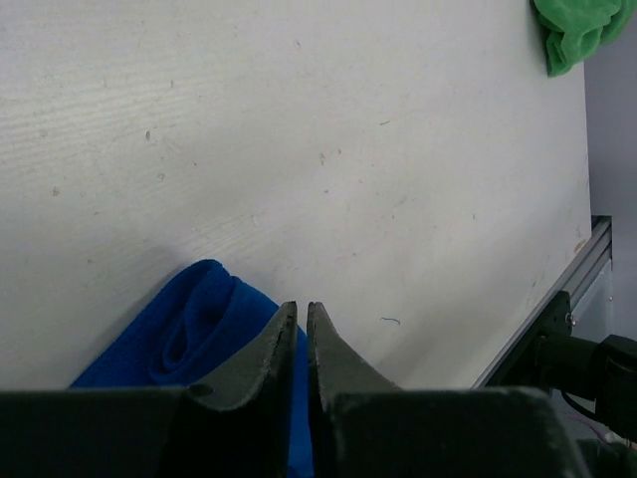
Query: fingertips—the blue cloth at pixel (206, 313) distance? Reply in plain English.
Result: The straight-line distance between the gripper tips and the blue cloth is 5.8 cm.
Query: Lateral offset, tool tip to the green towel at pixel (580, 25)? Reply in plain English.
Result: Taken left-right from the claw, the green towel is located 25.8 cm to the right.
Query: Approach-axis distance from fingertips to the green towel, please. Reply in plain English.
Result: In the pointing direction, the distance still to close between the jaws and the green towel is 32.2 cm.
